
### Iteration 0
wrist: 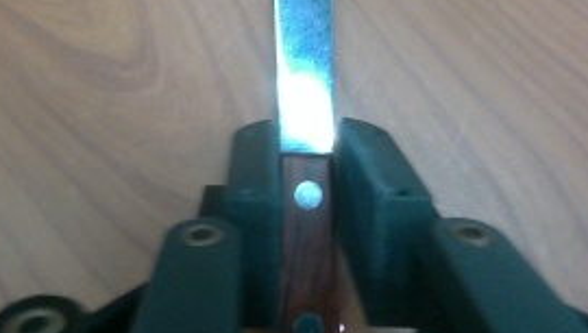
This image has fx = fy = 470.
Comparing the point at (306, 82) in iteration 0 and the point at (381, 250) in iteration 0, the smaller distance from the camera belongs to the point at (381, 250) in iteration 0.

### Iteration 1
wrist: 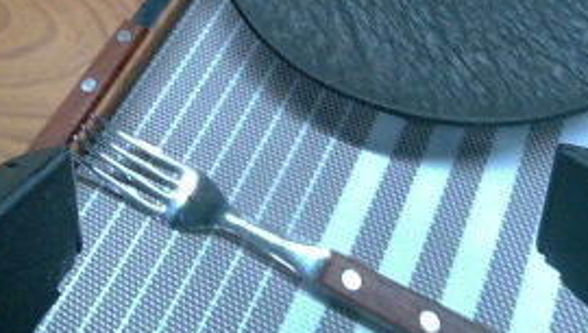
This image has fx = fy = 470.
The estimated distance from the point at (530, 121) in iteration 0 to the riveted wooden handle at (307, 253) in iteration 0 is 6.7 cm.
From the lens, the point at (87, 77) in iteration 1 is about 19.2 cm away.
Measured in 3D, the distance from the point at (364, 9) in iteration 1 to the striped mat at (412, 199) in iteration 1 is 8.3 cm.
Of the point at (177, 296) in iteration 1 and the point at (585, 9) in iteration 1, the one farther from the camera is the point at (585, 9) in iteration 1.
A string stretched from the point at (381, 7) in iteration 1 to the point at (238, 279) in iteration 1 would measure 12.8 cm.
